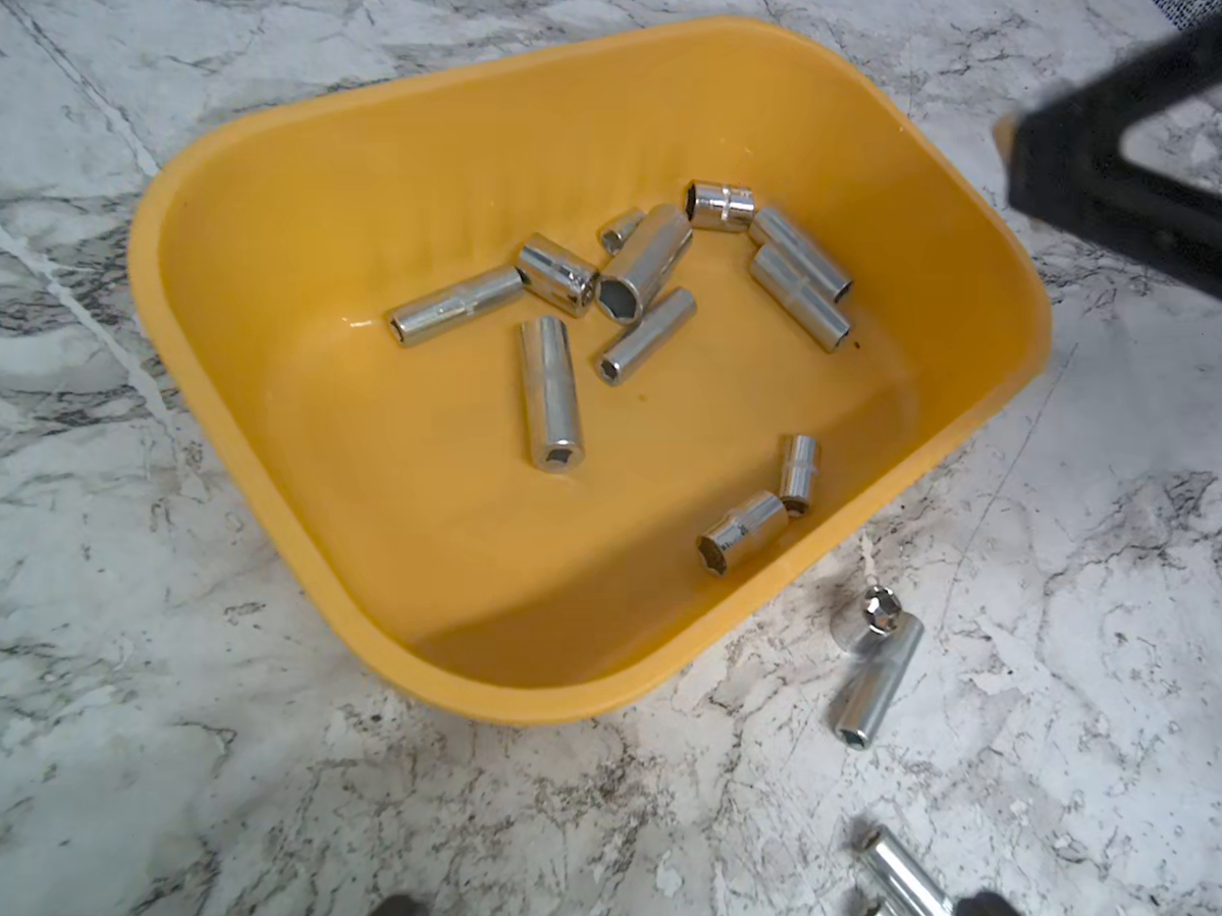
1. Is the yellow storage box's width under 4.2 inches?
No
2. How far away from the viewer does the yellow storage box sit? Reply in plain English.
By my estimate, the yellow storage box is 7.7 inches from the camera.
3. The short socket — depth? Reply in plain English.
The distance between the lens and the short socket is 8.4 inches.
